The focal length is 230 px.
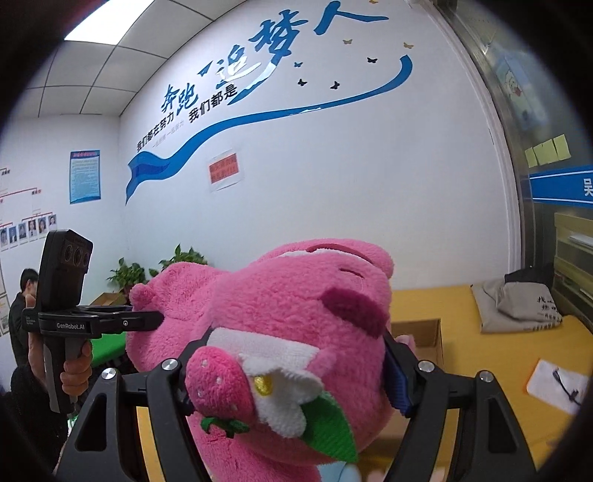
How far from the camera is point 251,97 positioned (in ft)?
3.356

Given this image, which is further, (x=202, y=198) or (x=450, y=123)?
(x=202, y=198)

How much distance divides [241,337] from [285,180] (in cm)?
104.5

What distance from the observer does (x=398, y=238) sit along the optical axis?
88.5cm

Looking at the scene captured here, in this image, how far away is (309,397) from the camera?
6.2 centimetres

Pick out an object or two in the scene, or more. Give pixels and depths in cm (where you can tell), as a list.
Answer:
- cardboard box (422, 333): 49.1 cm
- person (22, 304)
- white paper (556, 385)
- yellow table (481, 356): 37.8 cm
- folded grey bag (519, 304)

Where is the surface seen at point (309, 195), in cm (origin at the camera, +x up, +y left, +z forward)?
(27.5, -5.5, 101.6)

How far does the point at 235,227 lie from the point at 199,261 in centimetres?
34.2

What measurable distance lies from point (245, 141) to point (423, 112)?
2.920ft

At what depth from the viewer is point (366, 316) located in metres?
0.083

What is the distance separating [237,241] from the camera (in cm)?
125.6

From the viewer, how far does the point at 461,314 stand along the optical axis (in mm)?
592

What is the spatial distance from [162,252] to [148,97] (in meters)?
1.544

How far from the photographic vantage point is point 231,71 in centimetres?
103.1

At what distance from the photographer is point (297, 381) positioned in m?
0.063

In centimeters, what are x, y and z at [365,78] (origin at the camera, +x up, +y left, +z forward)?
(80.6, -30.8, 76.8)

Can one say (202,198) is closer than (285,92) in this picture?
No

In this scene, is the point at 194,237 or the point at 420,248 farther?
the point at 194,237
